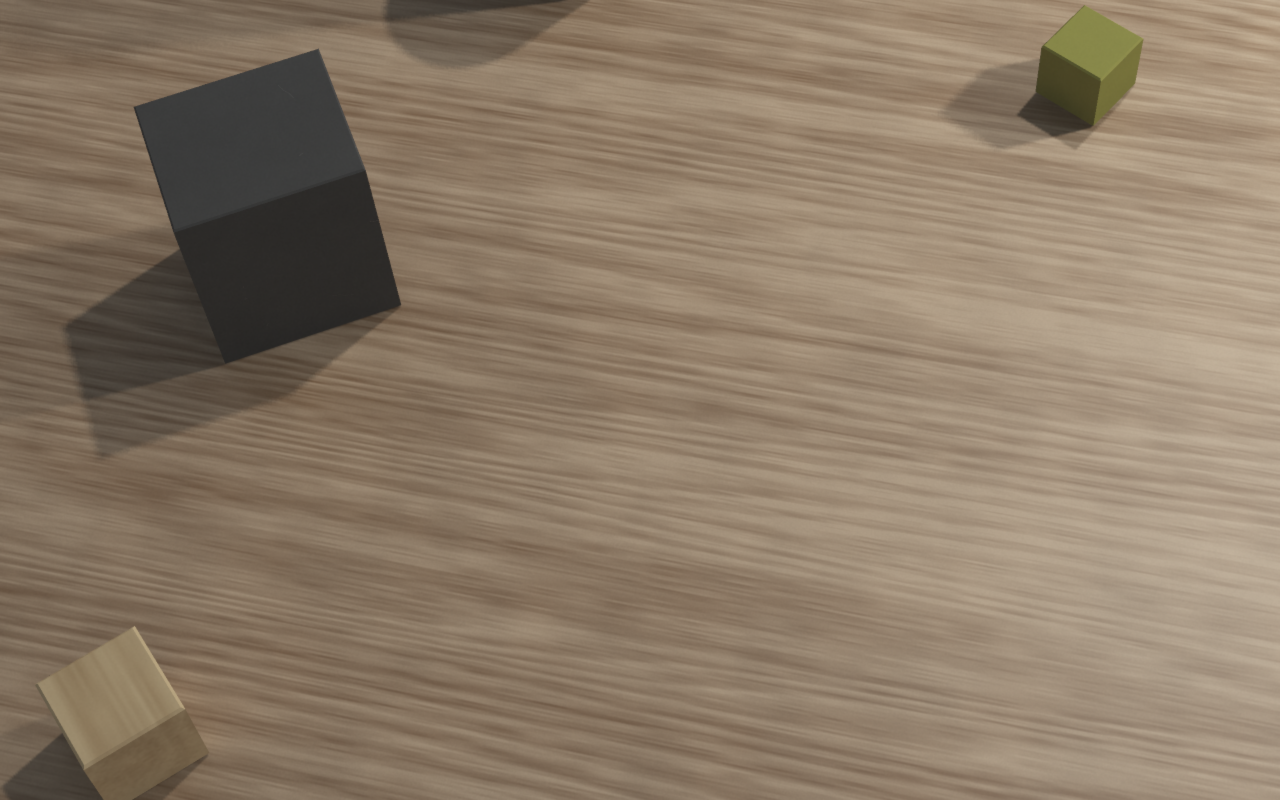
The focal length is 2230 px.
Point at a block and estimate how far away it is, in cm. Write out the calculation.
Pixel: (122, 718)
Endpoints: (84, 655), (159, 782)
Apparent size = sqrt((159 - 84)^2 + (782 - 655)^2) = 147 px
Physical size: about 5.8 cm
Distance = focal length * physical size / apparent size = 2230 * 5.8 / 147 = 88.0 cm
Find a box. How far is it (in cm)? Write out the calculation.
Pixel: (269, 204)
Endpoints: (228, 77), (313, 333)
Apparent size = sqrt((313 - 228)^2 + (333 - 77)^2) = 270 px
Physical size: about 11.8 cm
Distance = focal length * physical size / apparent size = 2230 * 11.8 / 270 = 97.5 cm
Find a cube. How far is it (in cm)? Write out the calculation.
Pixel: (1088, 65)
Endpoints: (1062, 107), (1113, 22)
Apparent size = sqrt((1113 - 1062)^2 + (107 - 22)^2) = 99 px
Physical size: about 4.4 cm
Distance = focal length * physical size / apparent size = 2230 * 4.4 / 99 = 99.1 cm
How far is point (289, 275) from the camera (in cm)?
94.4
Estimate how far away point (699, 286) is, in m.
0.98
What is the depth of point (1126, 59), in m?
1.00
